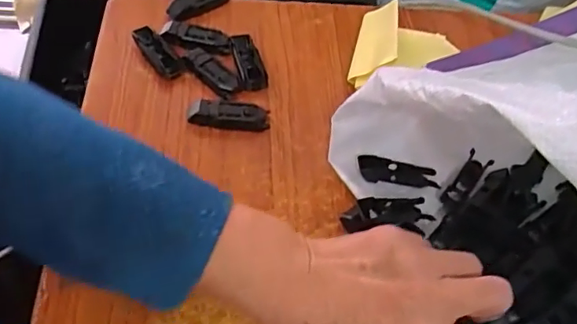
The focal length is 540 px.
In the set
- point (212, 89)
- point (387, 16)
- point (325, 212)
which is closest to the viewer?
point (325, 212)

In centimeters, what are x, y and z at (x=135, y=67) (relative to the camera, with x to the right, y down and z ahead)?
(-13.6, -8.4, 47.8)

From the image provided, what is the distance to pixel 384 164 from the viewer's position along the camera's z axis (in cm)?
42.5

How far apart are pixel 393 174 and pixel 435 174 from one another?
37 mm

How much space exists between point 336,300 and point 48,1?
85.9 cm

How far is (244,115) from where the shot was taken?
443 mm

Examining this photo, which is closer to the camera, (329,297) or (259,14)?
(329,297)

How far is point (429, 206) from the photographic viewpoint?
41.7cm

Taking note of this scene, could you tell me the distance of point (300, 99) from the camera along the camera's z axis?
1.551ft

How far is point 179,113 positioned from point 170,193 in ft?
0.631

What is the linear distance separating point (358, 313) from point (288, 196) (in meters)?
0.147

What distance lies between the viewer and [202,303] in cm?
36.2

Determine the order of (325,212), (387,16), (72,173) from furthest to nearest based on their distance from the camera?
(387,16), (325,212), (72,173)

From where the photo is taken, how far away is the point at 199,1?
1.735ft

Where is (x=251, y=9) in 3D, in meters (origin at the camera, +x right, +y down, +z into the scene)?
(-0.038, -0.155, 0.547)

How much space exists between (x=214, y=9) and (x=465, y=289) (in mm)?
369

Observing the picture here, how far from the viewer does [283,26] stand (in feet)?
1.715

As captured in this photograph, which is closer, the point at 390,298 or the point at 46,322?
the point at 390,298

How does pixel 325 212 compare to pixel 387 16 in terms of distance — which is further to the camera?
pixel 387 16

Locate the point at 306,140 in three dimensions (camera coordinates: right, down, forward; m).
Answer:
(0.015, -0.018, 0.454)

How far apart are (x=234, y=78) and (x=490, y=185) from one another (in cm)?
22.8

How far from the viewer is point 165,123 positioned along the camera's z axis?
1.493ft

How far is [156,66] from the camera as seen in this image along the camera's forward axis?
0.480 metres
